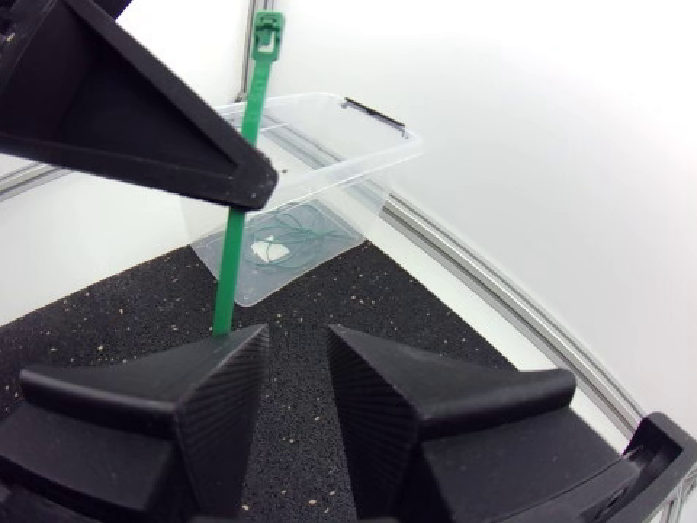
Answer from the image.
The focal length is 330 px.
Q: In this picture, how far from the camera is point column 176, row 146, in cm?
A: That's 6.9 cm.
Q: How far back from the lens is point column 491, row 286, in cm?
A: It's roughly 48.6 cm from the lens.
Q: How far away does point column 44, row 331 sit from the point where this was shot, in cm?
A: The depth is 25.4 cm.
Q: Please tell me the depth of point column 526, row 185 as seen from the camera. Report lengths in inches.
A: It's about 16.9 in away.
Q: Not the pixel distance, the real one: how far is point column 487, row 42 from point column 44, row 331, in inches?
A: Looks like 27.2 in.
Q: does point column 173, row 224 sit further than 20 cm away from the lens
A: Yes
